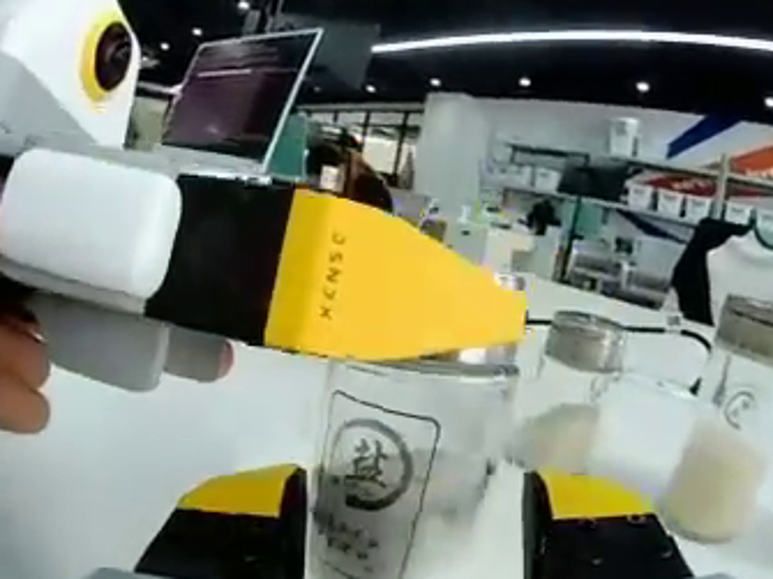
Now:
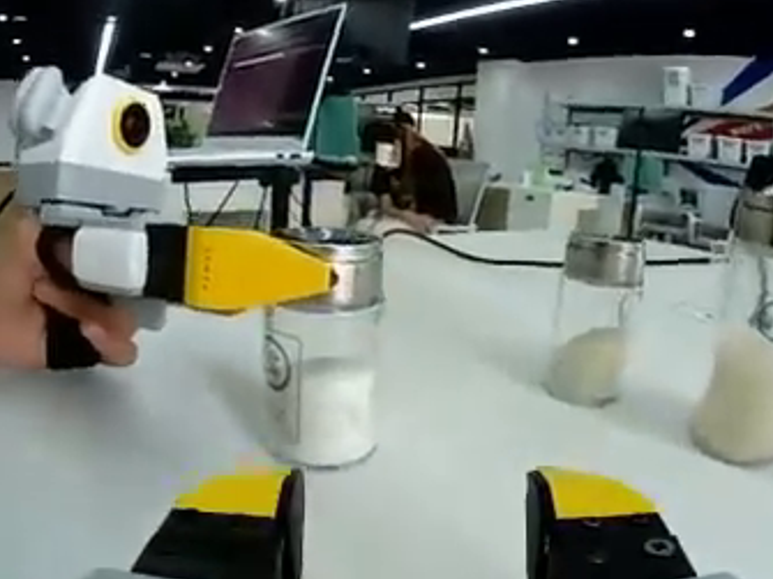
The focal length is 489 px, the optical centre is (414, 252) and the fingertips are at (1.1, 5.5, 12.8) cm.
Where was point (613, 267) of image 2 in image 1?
[594, 353]
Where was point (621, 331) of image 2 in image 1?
[593, 409]
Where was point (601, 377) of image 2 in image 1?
[570, 454]
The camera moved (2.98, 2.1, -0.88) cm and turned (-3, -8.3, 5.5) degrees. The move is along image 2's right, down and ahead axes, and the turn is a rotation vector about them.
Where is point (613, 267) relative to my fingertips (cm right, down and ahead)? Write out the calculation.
In image 1: (594, 353)
Lens distortion: small
Without the rotation = (594, 353) rotated by (3, 8.3, -5.5) degrees = (686, 310)
Parallax in x = 686 - 613 = 73 px
Pixels from centre = 686 - 414 = 272 px
Depth = (focal length * move right - pixels from centre * move ahead) / parallax = (489 * 2.98 - 272 * (-0.88)) / 73 = (1457.22 - (-239.36)) / 73 = 1696.58 / 73 = 23.2 cm
Right of the camera ≈ 10.1 cm
Down from the camera ≈ 0.8 cm
Offset = (right, down, depth) - fingertips = (10.1, 0.8, 23.2) - (1.1, 5.5, 12.8) = (9.0, -4.7, 10.4) cm
Between the fingers? no
